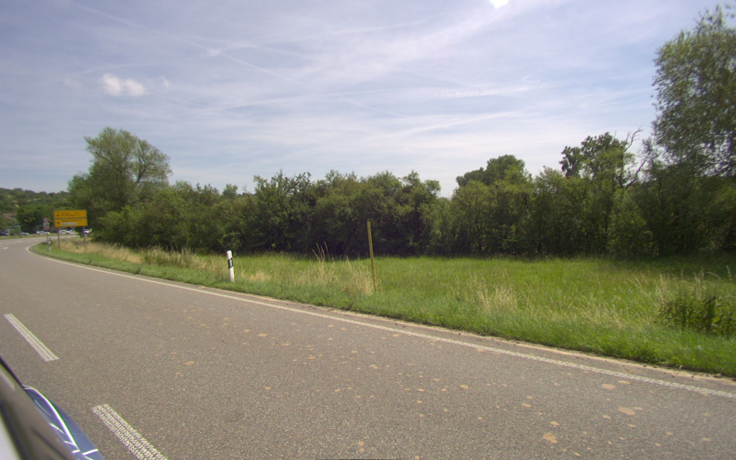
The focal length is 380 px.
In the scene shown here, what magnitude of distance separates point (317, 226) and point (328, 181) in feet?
11.2

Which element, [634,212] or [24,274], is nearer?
[24,274]

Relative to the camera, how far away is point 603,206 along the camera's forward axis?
21.7 meters

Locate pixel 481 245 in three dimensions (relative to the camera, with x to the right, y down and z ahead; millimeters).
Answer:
(7902, 1062, 25374)

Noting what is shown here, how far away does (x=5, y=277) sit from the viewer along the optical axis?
14.2 meters

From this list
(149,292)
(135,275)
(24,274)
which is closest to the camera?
(149,292)

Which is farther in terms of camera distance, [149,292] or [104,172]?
[104,172]

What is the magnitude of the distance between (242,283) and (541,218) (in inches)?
744

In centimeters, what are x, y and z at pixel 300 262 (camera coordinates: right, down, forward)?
(-401, 212, 2494)

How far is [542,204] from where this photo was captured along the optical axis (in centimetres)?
2353

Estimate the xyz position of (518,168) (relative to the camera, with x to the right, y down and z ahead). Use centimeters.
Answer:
(1102, -416, 2704)

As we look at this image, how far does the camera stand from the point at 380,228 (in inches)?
1103

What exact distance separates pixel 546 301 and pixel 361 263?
45.0 ft

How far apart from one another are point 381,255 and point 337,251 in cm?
342

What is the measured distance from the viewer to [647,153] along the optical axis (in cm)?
2021

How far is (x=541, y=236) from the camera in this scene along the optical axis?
2298cm

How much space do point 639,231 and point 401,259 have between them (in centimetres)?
1355

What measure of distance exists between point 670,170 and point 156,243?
41119 mm

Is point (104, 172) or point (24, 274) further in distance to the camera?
point (104, 172)

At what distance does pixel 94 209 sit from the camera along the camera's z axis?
48.3m

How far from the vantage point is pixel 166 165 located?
5669 cm

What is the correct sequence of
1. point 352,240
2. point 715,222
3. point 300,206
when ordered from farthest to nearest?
point 300,206, point 352,240, point 715,222

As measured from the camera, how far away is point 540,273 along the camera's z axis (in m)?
16.2
